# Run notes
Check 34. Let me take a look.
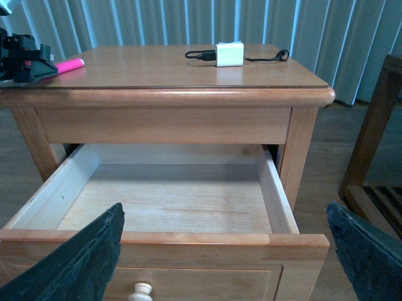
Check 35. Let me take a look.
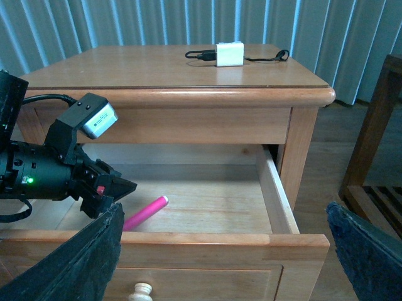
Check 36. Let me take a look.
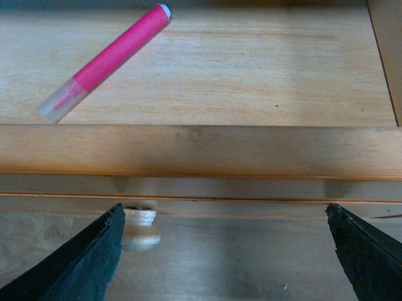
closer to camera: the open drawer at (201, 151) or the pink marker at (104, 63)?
The open drawer is nearer.
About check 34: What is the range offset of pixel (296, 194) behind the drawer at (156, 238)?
Pixel (296, 194) sits 199 millimeters further back.
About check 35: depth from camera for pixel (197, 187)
It's 466 millimeters away.
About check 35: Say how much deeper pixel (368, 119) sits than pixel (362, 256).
Estimated 674 millimeters.
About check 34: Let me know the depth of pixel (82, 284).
Depth: 71 millimeters.
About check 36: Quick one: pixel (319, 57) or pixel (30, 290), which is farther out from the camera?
That's pixel (319, 57).
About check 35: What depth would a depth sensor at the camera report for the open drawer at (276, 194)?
I'd estimate 356 millimeters.
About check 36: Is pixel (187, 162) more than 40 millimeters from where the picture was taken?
Yes
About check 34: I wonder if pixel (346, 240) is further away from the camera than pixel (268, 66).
No
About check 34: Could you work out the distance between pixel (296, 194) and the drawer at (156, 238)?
Looks like 289 millimeters.
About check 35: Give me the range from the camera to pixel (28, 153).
Looks like 238 millimeters.
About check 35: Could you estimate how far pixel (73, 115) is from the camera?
Somewhere near 263 millimeters.
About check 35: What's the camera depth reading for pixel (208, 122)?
Around 365 millimeters.
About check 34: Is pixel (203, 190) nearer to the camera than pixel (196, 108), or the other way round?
Going with pixel (196, 108).
